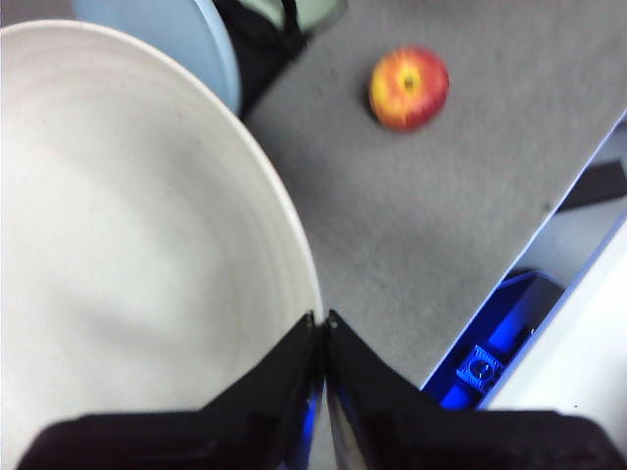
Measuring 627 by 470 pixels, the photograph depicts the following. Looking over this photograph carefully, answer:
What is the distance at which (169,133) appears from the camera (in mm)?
148

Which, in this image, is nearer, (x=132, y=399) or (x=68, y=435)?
(x=68, y=435)

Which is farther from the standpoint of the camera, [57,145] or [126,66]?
[57,145]

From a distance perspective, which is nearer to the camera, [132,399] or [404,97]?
[132,399]

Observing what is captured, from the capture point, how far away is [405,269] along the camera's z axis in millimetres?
412

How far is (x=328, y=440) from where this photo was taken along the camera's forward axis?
39.0 cm

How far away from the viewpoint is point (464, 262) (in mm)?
404

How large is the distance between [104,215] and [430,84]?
31.6 centimetres

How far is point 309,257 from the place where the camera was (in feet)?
0.415

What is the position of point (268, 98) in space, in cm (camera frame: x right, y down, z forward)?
(-5.6, -14.8, 47.8)

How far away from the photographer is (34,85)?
0.506 ft

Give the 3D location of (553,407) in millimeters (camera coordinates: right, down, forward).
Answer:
(183, 136, 352)

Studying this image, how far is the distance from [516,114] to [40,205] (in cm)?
40.9

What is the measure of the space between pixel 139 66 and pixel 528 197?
371mm

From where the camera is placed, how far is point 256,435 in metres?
0.060

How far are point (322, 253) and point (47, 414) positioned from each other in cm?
27.4

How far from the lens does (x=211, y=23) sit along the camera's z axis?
32.6 cm

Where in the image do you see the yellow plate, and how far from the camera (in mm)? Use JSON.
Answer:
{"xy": [138, 255], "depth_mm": 176}
